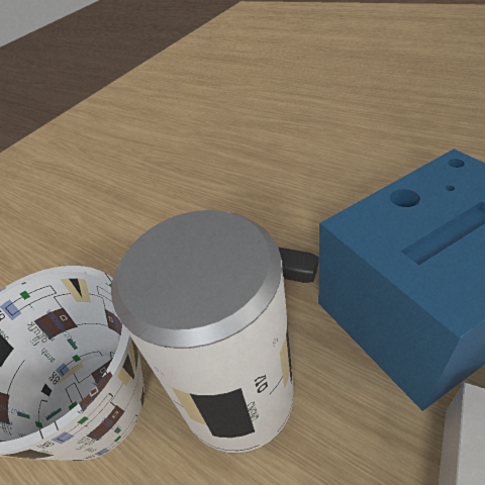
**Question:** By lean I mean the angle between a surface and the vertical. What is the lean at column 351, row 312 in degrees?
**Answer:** 0 degrees.

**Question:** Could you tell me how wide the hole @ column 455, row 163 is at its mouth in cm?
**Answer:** 0.9cm.

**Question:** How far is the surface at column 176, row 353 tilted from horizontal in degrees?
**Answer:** 90 degrees.

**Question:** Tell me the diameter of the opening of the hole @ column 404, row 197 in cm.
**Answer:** 1.5cm.

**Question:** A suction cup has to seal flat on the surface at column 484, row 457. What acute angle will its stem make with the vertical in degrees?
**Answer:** 0 degrees.

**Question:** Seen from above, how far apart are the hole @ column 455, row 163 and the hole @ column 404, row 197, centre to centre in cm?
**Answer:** 4.4cm.

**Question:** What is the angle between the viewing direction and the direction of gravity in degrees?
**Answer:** 44 degrees.

